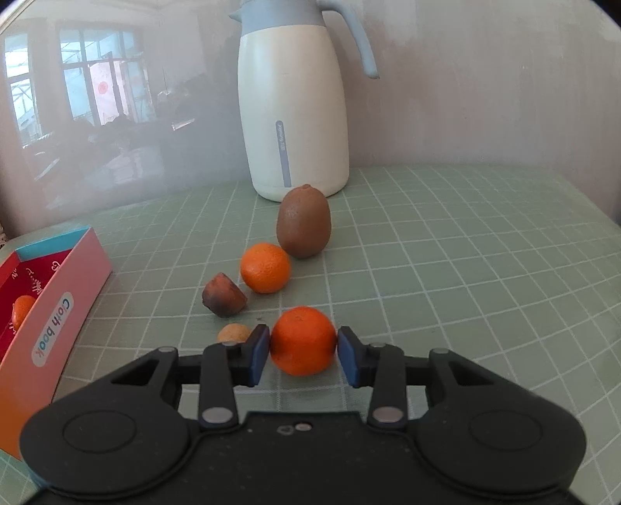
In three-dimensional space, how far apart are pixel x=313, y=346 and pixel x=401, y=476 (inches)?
Somewhere around 3.7 inches.
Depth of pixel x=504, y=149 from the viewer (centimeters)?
Approximately 40.0 centimeters.
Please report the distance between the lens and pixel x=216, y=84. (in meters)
Somewhere near 0.354 meters.
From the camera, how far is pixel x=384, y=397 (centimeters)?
Looks like 6.4 centimeters.
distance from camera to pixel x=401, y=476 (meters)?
0.038 meters.
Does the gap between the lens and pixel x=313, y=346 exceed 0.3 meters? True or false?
false
